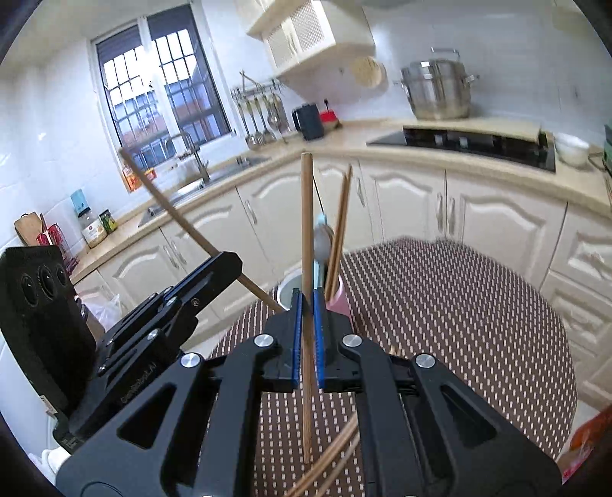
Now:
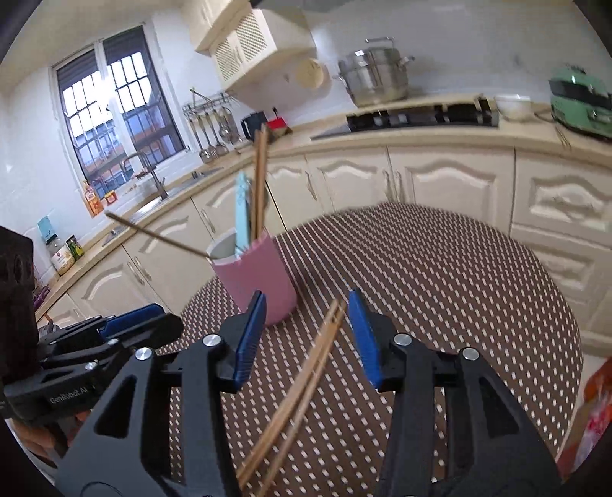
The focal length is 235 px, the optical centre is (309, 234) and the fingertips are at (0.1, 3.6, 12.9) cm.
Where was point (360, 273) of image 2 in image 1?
[399, 308]
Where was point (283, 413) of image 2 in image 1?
[336, 444]
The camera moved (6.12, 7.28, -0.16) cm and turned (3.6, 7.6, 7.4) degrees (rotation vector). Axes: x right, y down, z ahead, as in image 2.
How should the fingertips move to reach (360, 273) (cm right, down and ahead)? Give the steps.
In image 1: (399, 308)
Lens distortion: too large to triangulate
Estimated depth ≈ 31.8 cm
Right of the camera ≈ 7.1 cm
Down from the camera ≈ 5.4 cm
From the fingertips = (right, down, depth) − fingertips = (7.1, 5.4, 31.8) − (0.1, 3.6, 12.9) = (7.0, 1.8, 18.9) cm
Is that point where the fingertips would close? no
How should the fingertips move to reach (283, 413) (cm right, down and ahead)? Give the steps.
In image 1: (336, 444)
Lens distortion: too large to triangulate
Estimated depth ≈ 17.4 cm
Right of the camera ≈ -2.4 cm
Down from the camera ≈ 16.8 cm
From the fingertips = (right, down, depth) − fingertips = (-2.4, 16.8, 17.4) − (0.1, 3.6, 12.9) = (-2.5, 13.2, 4.5) cm
Is that point where the fingertips would close? no
